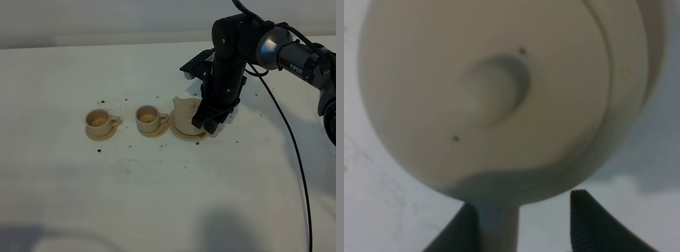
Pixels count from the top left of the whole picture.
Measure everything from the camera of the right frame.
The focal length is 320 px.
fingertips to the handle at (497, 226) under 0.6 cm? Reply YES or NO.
NO.

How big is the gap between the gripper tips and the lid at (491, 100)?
I'd put it at 4.6 cm.

